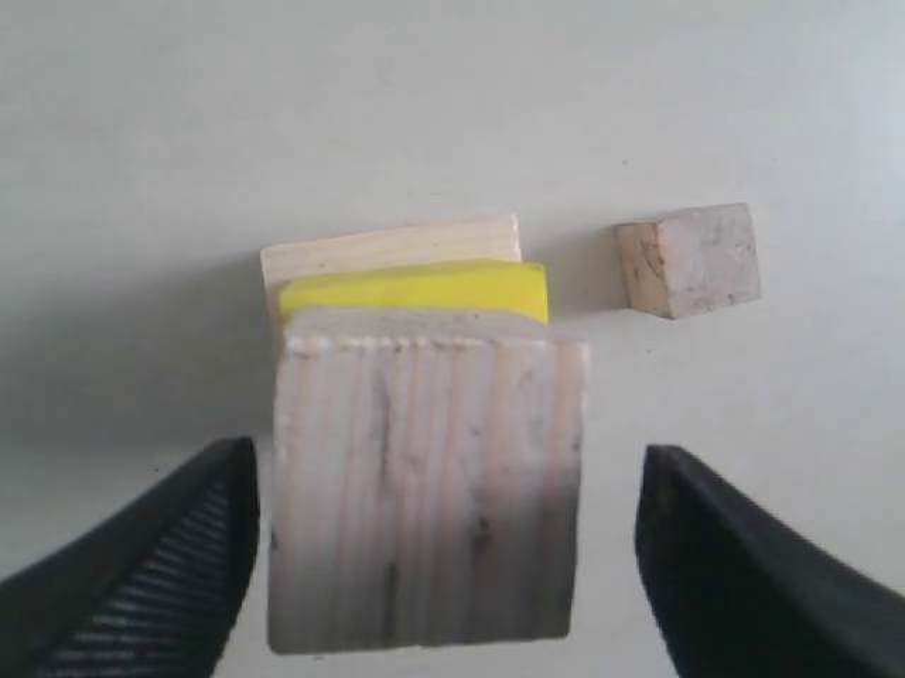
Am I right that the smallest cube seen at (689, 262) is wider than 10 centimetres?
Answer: No
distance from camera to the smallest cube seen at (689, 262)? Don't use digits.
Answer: Twenty-seven centimetres
